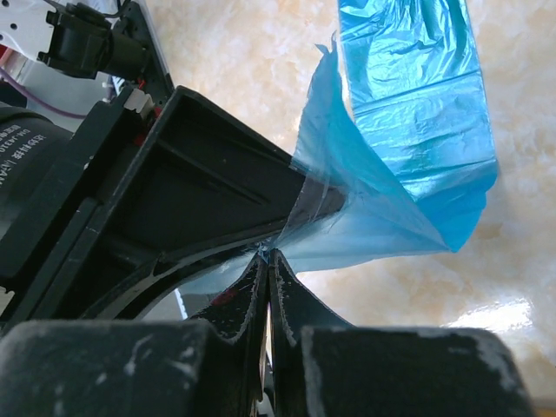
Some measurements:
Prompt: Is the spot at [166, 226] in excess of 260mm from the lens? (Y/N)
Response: N

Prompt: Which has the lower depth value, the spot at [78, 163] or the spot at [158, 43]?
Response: spot at [78, 163]

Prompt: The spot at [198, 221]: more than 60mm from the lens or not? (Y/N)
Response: Y

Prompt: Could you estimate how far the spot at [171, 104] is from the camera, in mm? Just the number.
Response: 123

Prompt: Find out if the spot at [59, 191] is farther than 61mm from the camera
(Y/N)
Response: Y

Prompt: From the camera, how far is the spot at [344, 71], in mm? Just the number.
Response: 348

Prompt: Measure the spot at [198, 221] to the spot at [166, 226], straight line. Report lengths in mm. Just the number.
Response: 12

